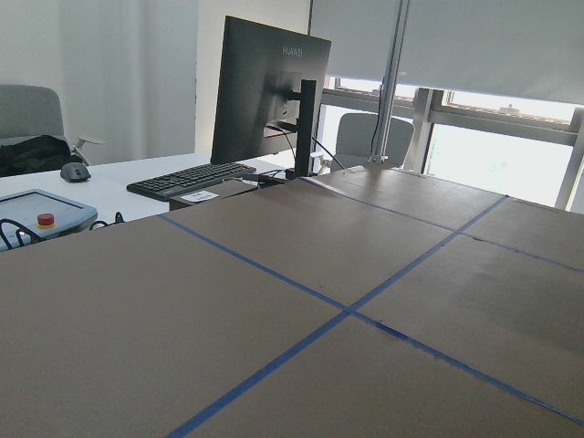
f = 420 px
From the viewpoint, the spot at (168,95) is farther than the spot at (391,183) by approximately 113 centimeters.
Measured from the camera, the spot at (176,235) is 67 centimeters away.
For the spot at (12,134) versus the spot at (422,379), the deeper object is the spot at (12,134).
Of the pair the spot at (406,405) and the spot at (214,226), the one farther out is the spot at (214,226).
